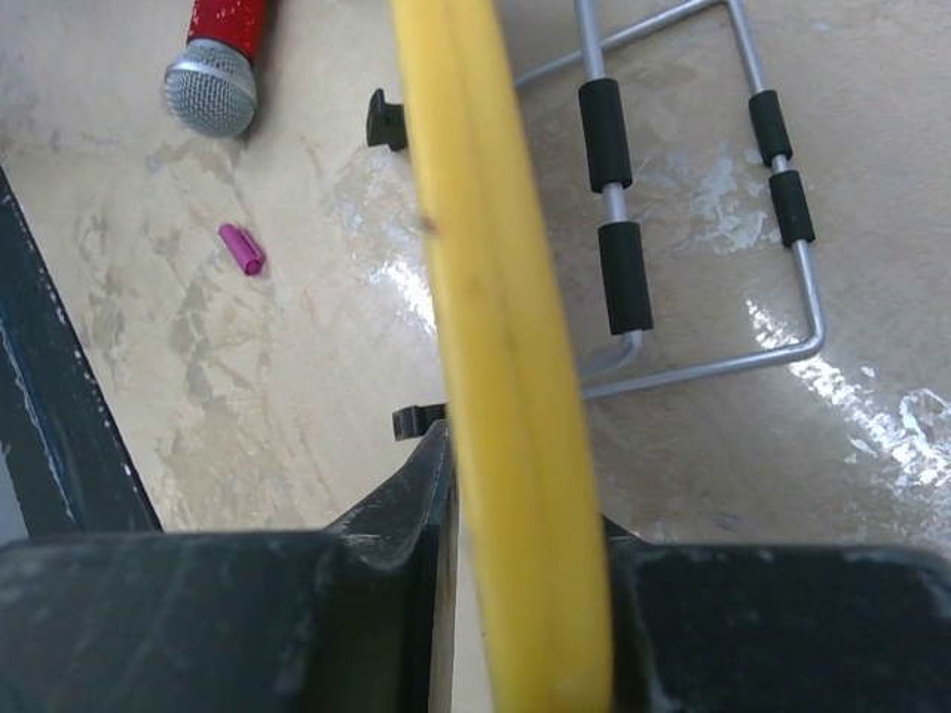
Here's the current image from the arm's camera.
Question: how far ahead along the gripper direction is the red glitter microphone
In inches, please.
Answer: 10 in

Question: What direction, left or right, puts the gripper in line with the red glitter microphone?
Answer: left

